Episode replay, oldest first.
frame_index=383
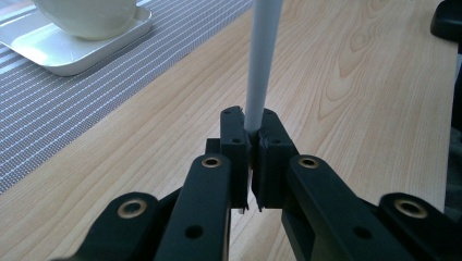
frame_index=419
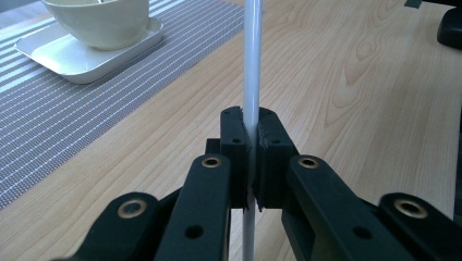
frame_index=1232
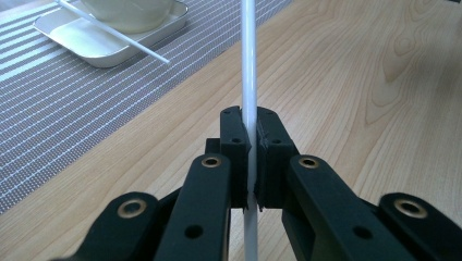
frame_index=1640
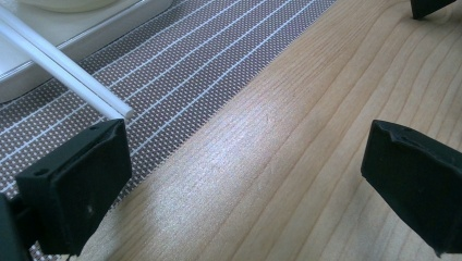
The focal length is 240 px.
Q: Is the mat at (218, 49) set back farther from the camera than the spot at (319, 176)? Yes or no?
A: Yes.
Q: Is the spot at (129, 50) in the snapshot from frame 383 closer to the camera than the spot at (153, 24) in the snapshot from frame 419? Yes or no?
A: Yes.
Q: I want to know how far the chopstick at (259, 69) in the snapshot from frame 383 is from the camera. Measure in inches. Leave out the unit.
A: 3.0
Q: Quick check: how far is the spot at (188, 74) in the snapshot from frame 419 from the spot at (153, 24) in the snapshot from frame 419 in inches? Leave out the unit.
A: 4.8
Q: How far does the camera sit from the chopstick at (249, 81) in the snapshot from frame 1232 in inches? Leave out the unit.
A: 3.8
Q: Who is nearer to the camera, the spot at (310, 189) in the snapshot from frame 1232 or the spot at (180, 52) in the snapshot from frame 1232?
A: spot at (310, 189) in the snapshot from frame 1232
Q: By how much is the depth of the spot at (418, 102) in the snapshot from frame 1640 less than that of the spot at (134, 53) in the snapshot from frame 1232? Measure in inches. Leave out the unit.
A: 5.0
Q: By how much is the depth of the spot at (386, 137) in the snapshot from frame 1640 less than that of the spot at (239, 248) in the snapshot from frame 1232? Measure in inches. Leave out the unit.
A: 2.6
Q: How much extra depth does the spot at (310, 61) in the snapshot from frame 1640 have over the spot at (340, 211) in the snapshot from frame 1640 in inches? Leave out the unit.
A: 1.6
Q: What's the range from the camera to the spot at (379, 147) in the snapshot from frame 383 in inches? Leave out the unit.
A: 7.7
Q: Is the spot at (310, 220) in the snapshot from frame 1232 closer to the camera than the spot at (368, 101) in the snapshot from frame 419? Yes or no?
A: Yes.
